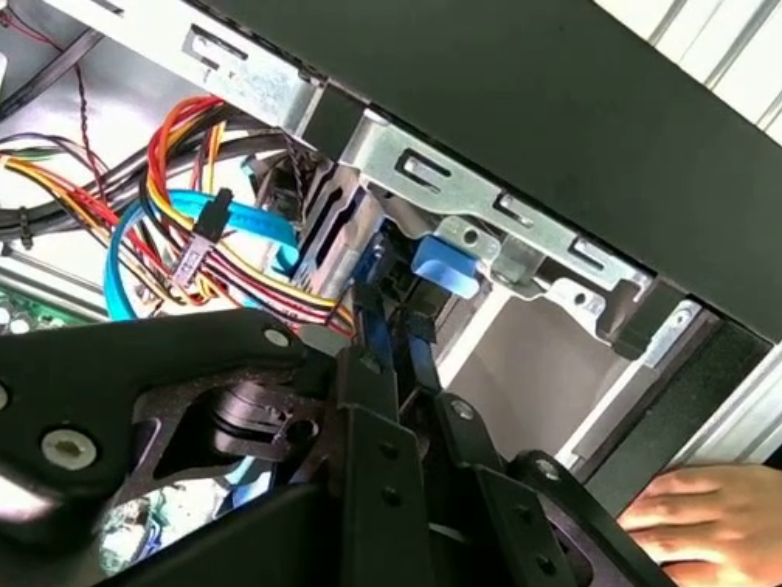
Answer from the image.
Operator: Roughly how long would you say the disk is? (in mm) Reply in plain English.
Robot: Around 18 millimeters, longest side.
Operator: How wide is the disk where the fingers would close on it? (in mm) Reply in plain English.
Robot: Approximately 10 millimeters.
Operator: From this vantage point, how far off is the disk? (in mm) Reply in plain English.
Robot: Its depth is about 149 millimeters.
